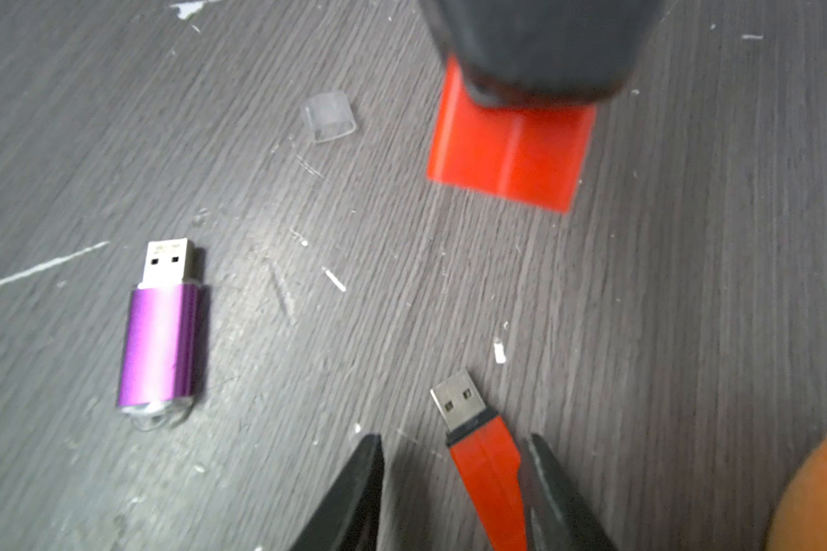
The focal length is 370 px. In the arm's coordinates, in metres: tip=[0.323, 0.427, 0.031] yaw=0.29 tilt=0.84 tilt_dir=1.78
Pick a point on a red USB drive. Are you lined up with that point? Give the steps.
Red USB drive: at (487, 466)
Going straight down, the gripper lands at: (460, 449)
Offset right in the image ≈ 0.007 m
Offset up in the image ≈ -0.004 m
Image right, in the arm's axes = (cos(yaw), sin(yaw)) = (cos(0.29), sin(0.29)) = (0.958, 0.286)
Image up, in the arm's axes = (-sin(yaw), cos(yaw)) = (-0.286, 0.958)
Move = offset right × image right + offset up × image up = 0.007 × (0.958, 0.286) + (-0.004) × (-0.286, 0.958) = (0.008, -0.002) m
Goal = tip + move = (0.323, 0.427) + (0.008, -0.002) = (0.331, 0.425) m
Distance to move = √(0.008² + (-0.002)²) = 0.008 m
Lined up (within 0.02 m)? 0.008 < 0.02, so yes
